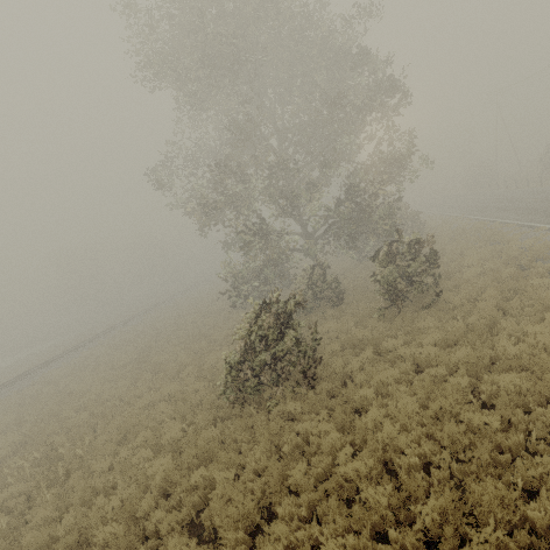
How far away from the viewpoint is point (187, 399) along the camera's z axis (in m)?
13.6

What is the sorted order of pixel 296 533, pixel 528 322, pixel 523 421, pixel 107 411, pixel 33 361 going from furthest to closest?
pixel 33 361, pixel 107 411, pixel 528 322, pixel 523 421, pixel 296 533

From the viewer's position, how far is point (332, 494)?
6400mm

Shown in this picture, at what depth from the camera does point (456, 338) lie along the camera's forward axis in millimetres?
10272

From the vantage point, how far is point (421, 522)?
5.19 m

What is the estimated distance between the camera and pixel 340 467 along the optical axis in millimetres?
6464

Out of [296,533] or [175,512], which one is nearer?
[296,533]

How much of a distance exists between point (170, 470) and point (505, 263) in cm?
1506

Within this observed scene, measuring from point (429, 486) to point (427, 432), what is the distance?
1.19 m

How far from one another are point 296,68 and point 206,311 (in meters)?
18.8

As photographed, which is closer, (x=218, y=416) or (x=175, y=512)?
(x=175, y=512)

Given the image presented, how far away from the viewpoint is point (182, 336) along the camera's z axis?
24765 mm

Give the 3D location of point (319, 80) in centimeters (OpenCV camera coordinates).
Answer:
(253, -1053, 2112)

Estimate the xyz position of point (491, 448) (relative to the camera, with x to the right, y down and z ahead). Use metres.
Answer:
(3.86, 3.10, 6.17)

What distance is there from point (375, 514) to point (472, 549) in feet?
5.00

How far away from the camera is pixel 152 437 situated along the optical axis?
10886 millimetres

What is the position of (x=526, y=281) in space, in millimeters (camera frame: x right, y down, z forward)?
(8457, 241, 11930)

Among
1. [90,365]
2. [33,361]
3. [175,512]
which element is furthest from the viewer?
[33,361]

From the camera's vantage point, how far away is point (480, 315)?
11597 mm

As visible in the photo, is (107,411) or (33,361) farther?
(33,361)

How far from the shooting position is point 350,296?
60.5 feet

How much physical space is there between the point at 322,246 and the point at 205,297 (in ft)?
76.0
